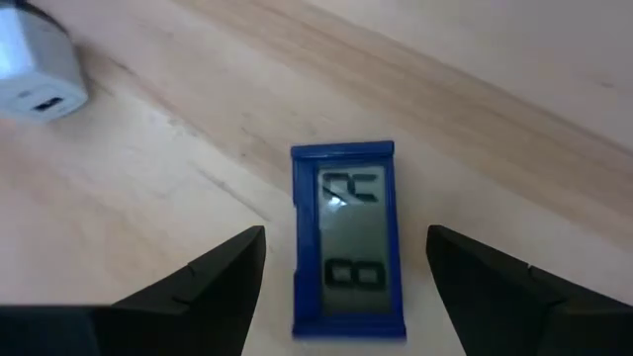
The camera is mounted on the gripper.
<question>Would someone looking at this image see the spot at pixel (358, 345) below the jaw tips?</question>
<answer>yes</answer>
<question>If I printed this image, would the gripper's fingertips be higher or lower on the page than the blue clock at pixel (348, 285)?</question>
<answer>higher</answer>
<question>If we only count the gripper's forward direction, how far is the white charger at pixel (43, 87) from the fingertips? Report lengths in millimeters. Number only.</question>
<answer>25</answer>
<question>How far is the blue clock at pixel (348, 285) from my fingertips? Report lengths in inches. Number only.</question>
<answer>0.7</answer>
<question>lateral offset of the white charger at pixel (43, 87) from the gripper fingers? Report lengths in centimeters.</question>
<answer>11.3 to the left</answer>
